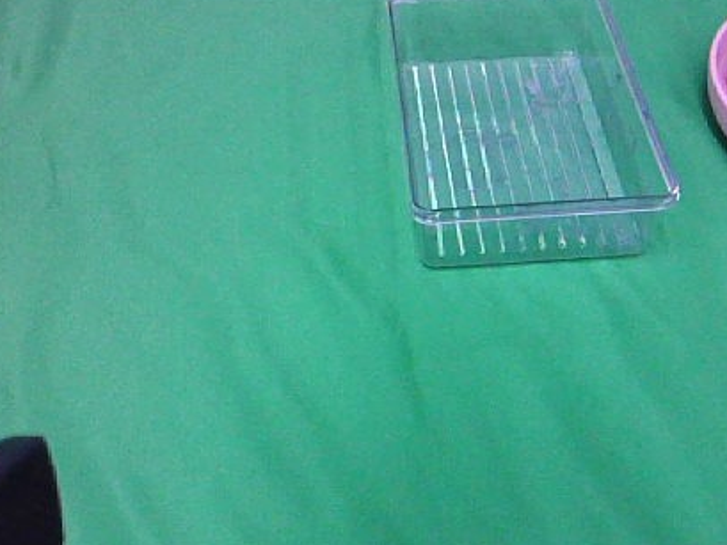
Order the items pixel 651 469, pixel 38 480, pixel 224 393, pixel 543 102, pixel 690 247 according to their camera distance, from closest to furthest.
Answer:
pixel 38 480 → pixel 651 469 → pixel 224 393 → pixel 690 247 → pixel 543 102

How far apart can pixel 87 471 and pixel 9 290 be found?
4.62 inches

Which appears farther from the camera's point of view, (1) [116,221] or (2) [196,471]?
(1) [116,221]

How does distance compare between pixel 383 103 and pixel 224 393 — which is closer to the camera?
pixel 224 393

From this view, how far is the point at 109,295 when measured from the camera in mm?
455

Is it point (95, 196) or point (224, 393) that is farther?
point (95, 196)

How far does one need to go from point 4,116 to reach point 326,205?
0.21m

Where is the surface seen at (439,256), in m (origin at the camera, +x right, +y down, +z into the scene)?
(0.040, -0.008, 0.460)

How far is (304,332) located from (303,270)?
0.131 ft

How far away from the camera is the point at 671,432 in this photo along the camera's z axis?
39.5 centimetres

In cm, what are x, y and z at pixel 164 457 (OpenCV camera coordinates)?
(-8.8, 8.2, 39.7)

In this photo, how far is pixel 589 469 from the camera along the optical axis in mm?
385

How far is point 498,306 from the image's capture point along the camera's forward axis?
0.44 m

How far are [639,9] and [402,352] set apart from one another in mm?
328

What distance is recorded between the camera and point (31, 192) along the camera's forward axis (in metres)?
0.50

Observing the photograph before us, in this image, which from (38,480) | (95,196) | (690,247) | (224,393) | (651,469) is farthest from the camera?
(95,196)

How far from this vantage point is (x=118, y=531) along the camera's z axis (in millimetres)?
376

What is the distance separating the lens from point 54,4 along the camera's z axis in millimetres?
614

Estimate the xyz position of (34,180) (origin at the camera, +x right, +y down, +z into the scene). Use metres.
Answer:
(-0.185, -0.052, 0.508)

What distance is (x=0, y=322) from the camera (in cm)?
44.6

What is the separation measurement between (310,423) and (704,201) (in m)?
0.25

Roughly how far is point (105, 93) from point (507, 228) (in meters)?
0.27

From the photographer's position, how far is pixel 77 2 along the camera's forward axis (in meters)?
0.61
